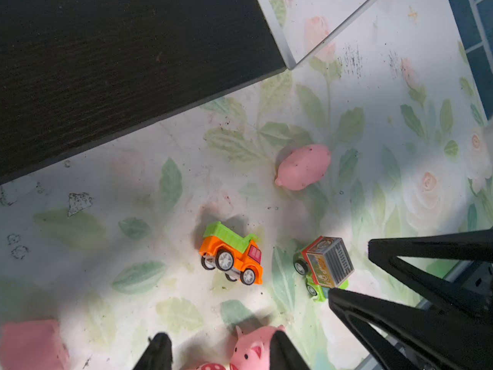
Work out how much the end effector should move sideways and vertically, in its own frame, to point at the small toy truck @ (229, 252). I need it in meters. Right 0.007m, then down 0.028m.
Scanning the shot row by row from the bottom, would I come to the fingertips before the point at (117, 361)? No.
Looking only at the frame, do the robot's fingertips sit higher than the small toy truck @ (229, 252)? No.
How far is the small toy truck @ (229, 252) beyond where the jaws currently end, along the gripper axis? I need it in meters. ~0.077m.
